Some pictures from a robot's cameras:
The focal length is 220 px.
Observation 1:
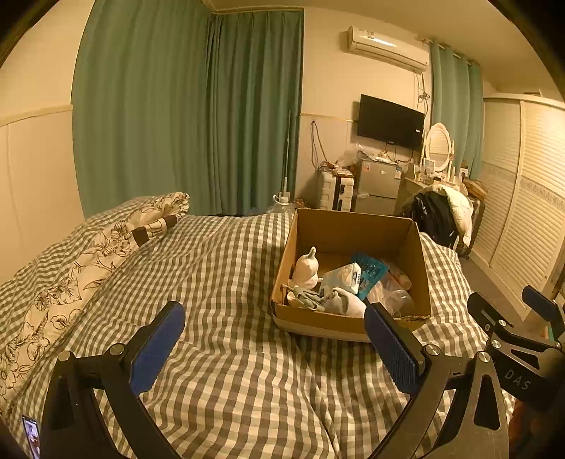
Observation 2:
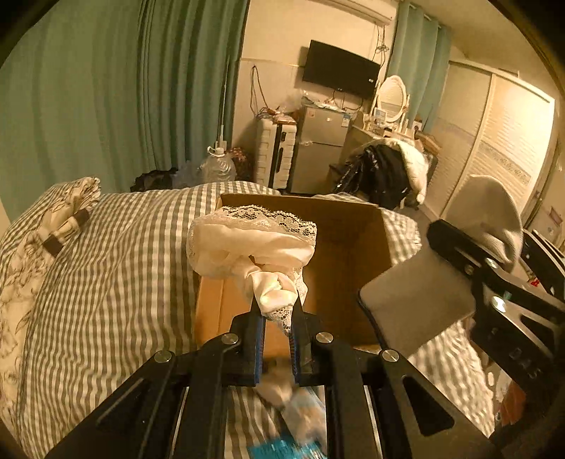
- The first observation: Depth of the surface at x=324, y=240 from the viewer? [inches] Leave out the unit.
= 16.0
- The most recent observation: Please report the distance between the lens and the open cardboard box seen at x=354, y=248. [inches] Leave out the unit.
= 13.2
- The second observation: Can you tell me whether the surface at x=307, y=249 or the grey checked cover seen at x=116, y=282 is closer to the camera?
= surface at x=307, y=249
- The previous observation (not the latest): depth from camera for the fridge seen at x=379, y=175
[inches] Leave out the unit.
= 63.9
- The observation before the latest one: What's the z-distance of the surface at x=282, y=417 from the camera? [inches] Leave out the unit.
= 6.7
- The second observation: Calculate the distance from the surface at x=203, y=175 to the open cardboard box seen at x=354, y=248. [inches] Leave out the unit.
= 51.5
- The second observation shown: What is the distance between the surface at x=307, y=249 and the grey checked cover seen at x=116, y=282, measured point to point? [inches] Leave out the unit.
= 12.3
